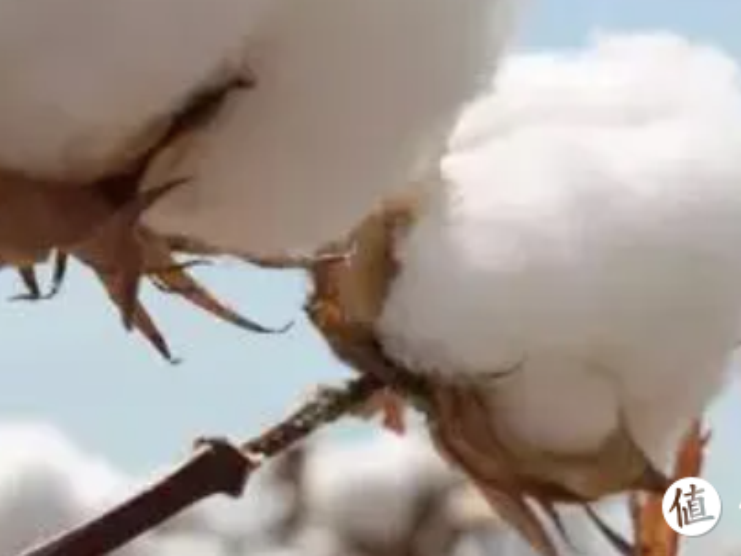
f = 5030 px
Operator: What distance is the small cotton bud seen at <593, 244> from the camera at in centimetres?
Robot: 58.8
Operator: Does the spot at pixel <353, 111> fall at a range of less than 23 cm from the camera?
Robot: no
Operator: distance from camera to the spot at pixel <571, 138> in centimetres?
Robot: 59.8
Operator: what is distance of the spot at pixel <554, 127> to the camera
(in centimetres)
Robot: 60.1
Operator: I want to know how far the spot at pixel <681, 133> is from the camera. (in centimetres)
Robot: 60.3
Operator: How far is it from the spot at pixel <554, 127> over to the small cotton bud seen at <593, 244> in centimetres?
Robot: 1.8
